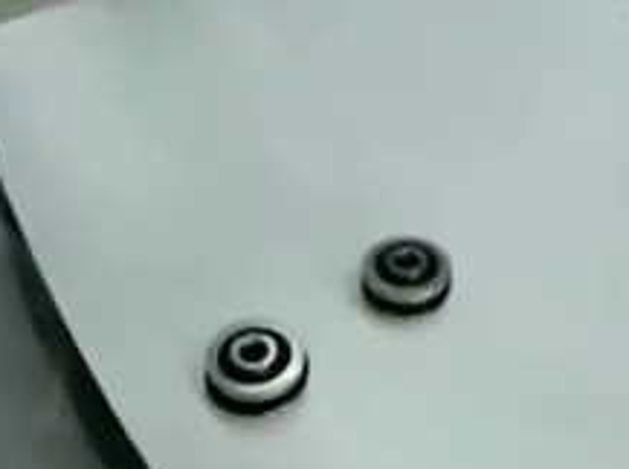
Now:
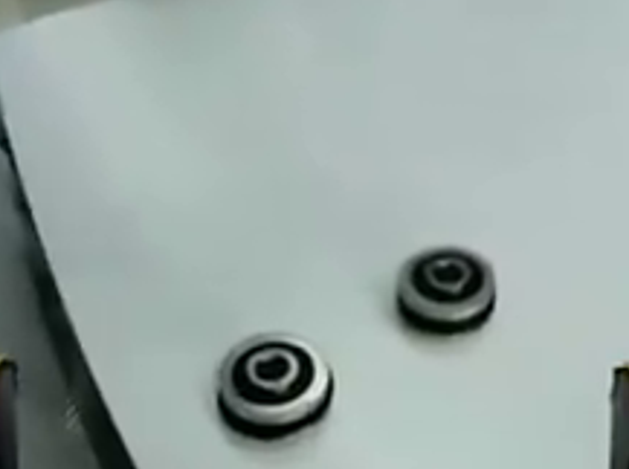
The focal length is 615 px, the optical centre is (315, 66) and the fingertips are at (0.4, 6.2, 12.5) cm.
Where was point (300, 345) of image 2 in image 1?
[277, 330]
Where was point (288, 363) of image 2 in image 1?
[267, 346]
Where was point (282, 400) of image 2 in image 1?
[263, 380]
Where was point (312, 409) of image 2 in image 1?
[289, 387]
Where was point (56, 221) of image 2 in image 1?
[36, 220]
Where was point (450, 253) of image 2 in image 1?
[409, 242]
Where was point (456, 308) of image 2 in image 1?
[414, 292]
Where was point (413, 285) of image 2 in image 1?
[375, 271]
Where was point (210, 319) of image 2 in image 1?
[187, 307]
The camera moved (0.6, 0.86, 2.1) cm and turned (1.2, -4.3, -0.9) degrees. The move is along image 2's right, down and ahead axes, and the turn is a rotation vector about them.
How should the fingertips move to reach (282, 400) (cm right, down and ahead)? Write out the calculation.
Same point in image 1: (263, 380)
Lens distortion: too large to triangulate
Depth by eye ~ 19.4 cm
Right of the camera ~ -1.1 cm
Down from the camera ~ 11.8 cm
Offset = (right, down, depth) - fingertips = (-1.1, 11.8, 19.4) - (0.4, 6.2, 12.5) = (-1.5, 5.6, 6.9) cm
Would closing now pinch that exact spot? no
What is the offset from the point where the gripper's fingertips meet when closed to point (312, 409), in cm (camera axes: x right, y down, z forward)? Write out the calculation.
Same point in image 1: (289, 387)
Lens distortion: too large to triangulate
Depth by eye ~ 19.4 cm
Right of the camera ~ -0.1 cm
Down from the camera ~ 12.2 cm
Offset = (right, down, depth) - fingertips = (-0.1, 12.2, 19.4) - (0.4, 6.2, 12.5) = (-0.5, 6.0, 6.9) cm
Would closing now pinch that exact spot? no
